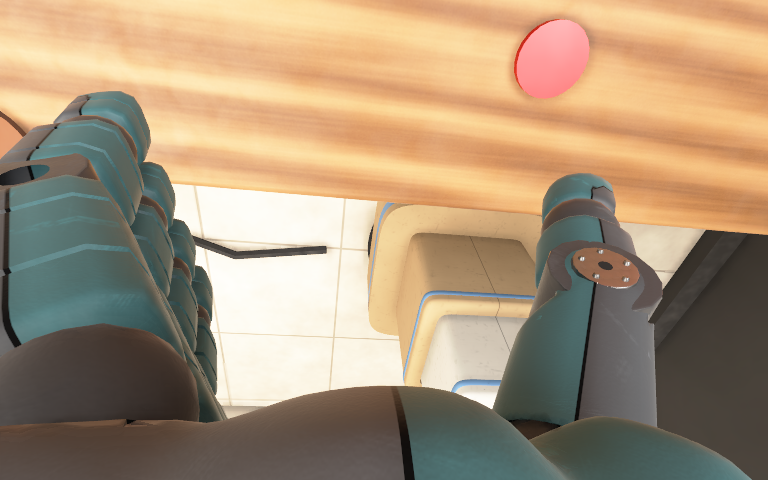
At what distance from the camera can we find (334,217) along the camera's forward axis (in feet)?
4.018

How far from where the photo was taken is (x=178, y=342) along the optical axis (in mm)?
65

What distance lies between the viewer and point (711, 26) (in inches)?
11.46

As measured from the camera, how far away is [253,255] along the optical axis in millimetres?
1260

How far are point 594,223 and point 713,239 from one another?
1594 mm

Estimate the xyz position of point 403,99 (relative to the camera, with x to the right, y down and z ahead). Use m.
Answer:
(0.016, -0.115, 0.308)

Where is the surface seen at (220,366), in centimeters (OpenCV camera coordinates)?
(-69.6, 53.8, 160.8)

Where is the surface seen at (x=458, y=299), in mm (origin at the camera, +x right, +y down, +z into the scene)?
(163, 130, 826)

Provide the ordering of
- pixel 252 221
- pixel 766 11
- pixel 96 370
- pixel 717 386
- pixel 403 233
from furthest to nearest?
1. pixel 717 386
2. pixel 252 221
3. pixel 403 233
4. pixel 766 11
5. pixel 96 370

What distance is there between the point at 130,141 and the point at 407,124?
0.760ft

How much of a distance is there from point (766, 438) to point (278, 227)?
5.540 ft

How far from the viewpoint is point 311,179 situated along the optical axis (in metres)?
0.344

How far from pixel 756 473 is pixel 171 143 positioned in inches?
72.32

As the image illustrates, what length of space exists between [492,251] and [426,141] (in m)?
0.729

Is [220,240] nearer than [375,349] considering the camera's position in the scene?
Yes

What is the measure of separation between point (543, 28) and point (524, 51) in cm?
1.9

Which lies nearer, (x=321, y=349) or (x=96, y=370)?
(x=96, y=370)

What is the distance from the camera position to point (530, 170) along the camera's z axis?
0.352m

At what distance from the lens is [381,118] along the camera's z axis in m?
0.316

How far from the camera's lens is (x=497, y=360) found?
74.5 centimetres

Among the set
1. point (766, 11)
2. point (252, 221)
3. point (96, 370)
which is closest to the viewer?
point (96, 370)

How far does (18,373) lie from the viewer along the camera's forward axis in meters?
0.043

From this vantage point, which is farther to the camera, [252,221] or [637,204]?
[252,221]
